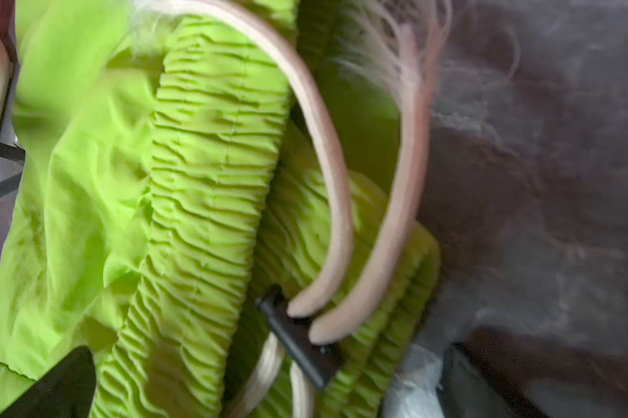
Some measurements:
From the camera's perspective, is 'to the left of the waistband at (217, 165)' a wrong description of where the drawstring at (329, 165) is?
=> yes
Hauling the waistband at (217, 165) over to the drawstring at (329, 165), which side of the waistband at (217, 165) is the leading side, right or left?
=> right
